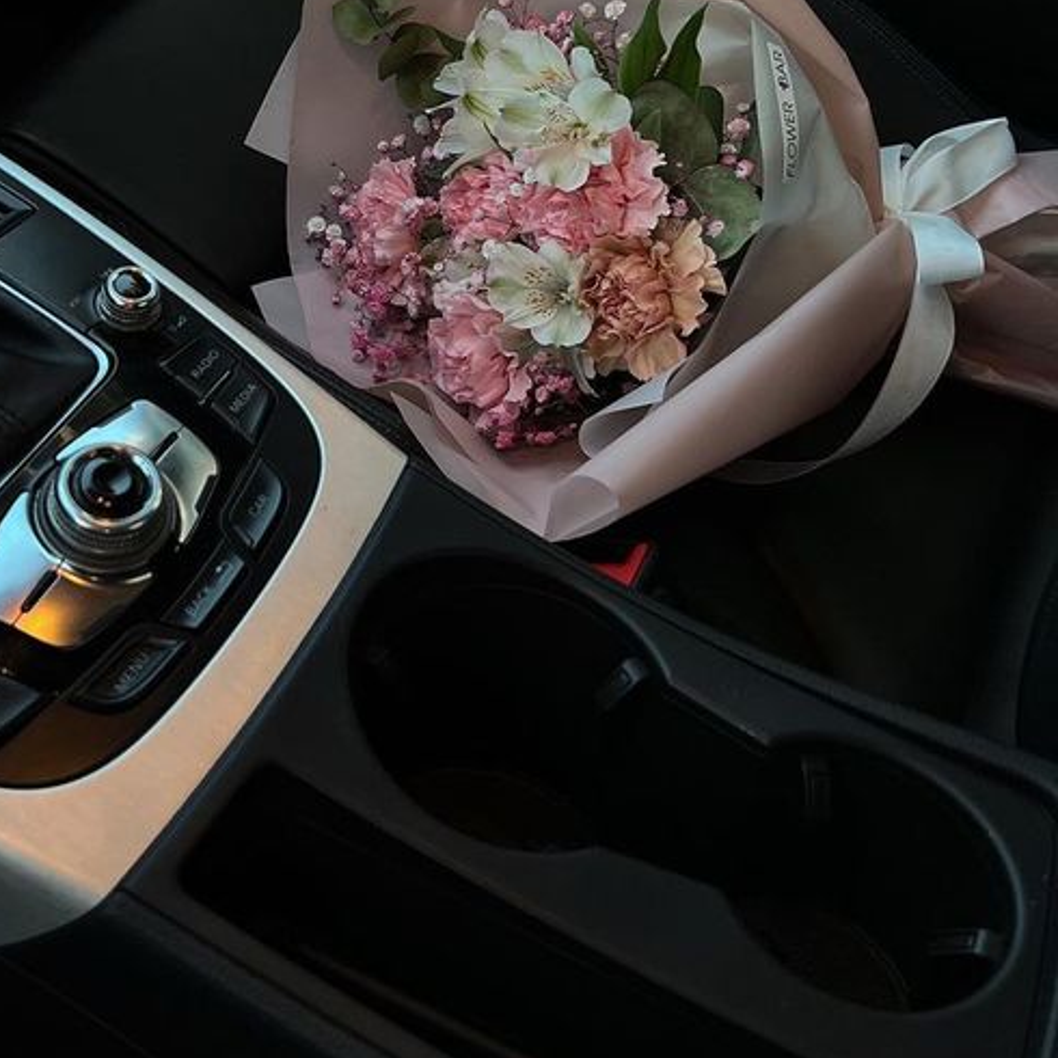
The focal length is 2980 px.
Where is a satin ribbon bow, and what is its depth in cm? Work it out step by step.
Location: (936, 258)
Opposite edges: (875, 443), (966, 128)
Size in pixels = √((966 - 875)² + (443 - 128)²) = 328 px
True size ≈ 10.6 cm
Distance from the camera = focal length × true size / size in pixels = 2980 × 10.6 / 328 = 96.3 cm
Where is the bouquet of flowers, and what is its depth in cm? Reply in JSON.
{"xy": [540, 206], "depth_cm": 93.6}
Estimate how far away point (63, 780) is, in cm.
81.2
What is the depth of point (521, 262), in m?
0.931
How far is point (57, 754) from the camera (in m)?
0.817
